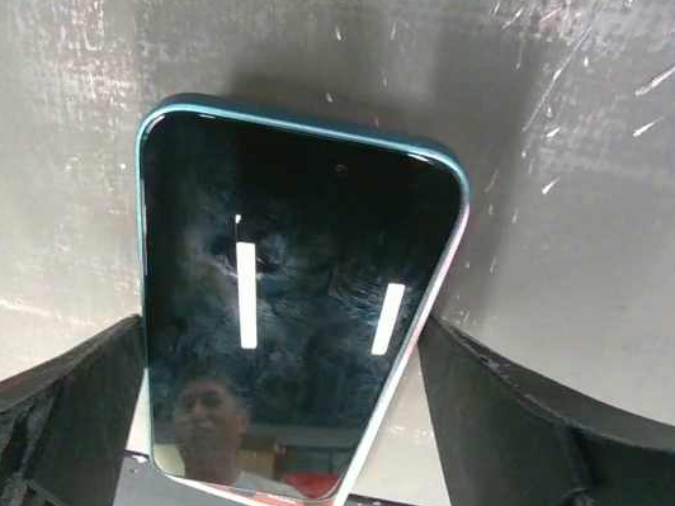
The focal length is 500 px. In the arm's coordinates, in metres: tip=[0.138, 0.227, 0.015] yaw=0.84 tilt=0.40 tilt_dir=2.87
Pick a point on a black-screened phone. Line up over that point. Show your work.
Black-screened phone: pixel (297, 306)
Going straight down, the gripper lands at: (284, 326)
Error right in the picture ~ 0.007 m
Error up in the picture ~ 0.019 m
Picture right, in the arm's axes = (cos(yaw), sin(yaw)) = (cos(0.84), sin(0.84)) = (0.667, 0.745)
Picture up, in the arm's axes = (-sin(yaw), cos(yaw)) = (-0.745, 0.667)
Move = error right * picture right + error up * picture up = 0.007 * (0.667, 0.745) + 0.019 * (-0.745, 0.667) = (-0.009, 0.018) m
New position = tip + move = (0.138, 0.227) + (-0.009, 0.018) = (0.129, 0.245) m
Distance to move = sqrt((-0.009)**2 + 0.018**2) = 0.02012 m
Already lined up (within 0.02 m)? 0.02012 >= 0.02, so no
